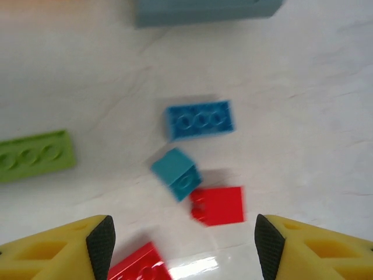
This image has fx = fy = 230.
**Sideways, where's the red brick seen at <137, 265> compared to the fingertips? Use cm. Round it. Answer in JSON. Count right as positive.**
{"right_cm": -4}

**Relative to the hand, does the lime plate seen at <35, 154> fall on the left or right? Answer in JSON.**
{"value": "left"}

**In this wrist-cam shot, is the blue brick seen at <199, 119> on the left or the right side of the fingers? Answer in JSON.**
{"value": "right"}

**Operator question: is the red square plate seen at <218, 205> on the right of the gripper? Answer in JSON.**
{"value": true}

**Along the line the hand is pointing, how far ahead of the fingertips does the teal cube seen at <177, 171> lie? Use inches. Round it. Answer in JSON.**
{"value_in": 4}

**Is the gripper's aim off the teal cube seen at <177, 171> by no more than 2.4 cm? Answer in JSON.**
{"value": false}

